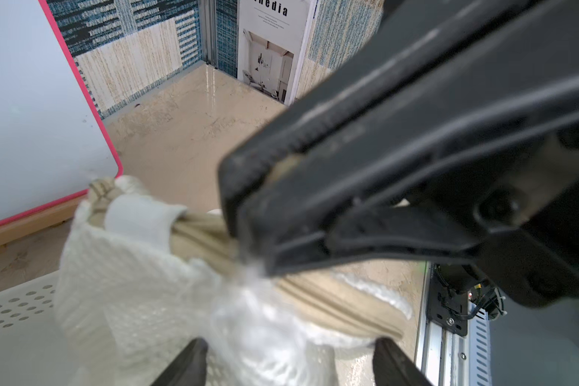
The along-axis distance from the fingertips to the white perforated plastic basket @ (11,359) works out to 0.123 m.
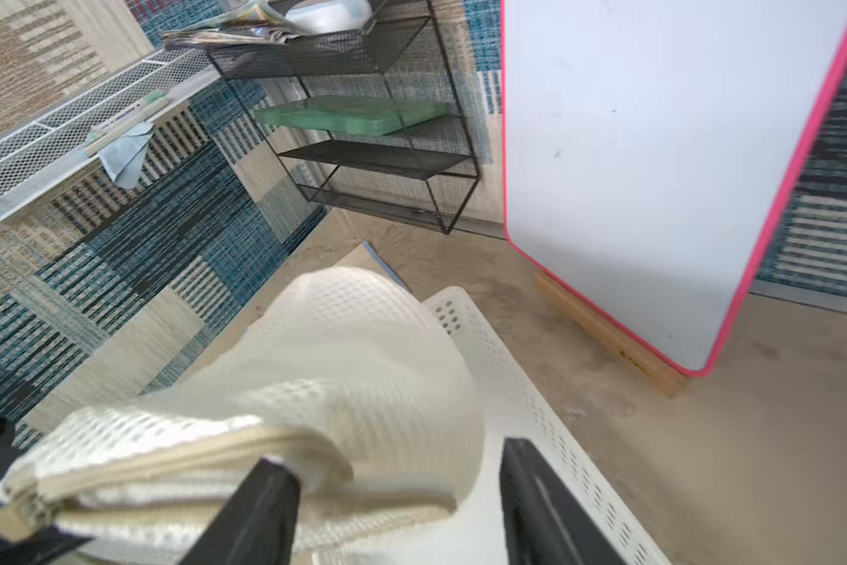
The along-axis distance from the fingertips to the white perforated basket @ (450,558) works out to 0.160 m.
